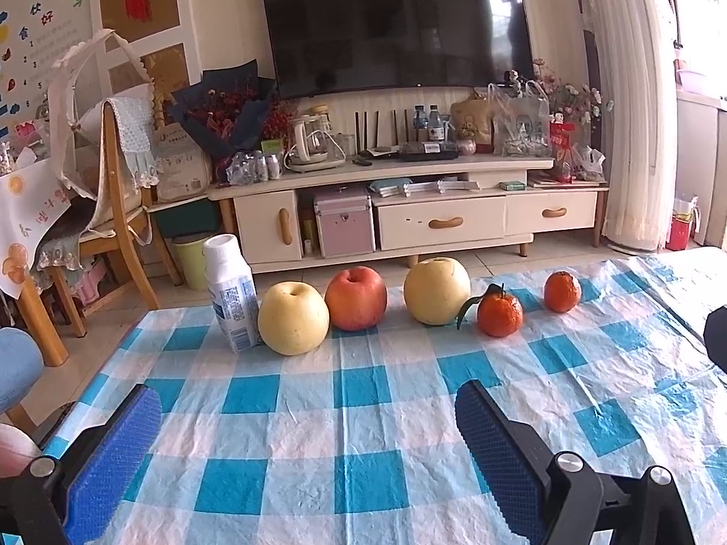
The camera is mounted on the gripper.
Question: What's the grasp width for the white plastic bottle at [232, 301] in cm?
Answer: 5.1

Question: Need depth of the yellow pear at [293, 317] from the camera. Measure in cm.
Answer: 38.7

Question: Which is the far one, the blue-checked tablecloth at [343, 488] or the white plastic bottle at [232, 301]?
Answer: white plastic bottle

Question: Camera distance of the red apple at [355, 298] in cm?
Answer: 41.7

